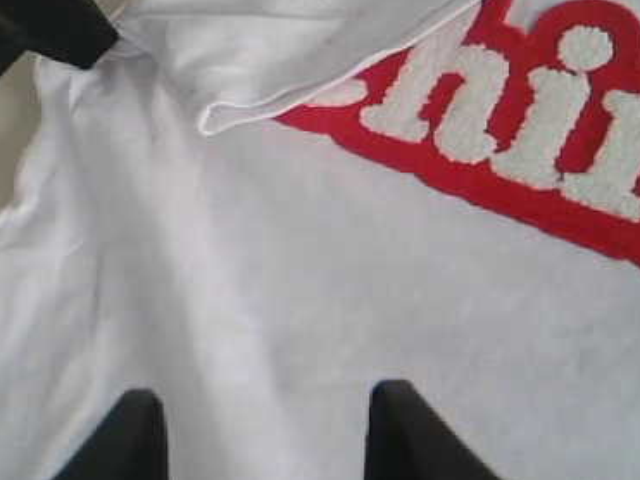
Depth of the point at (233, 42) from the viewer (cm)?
32 centimeters
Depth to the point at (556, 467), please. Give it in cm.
27 centimeters
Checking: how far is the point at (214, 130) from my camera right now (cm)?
33 centimeters
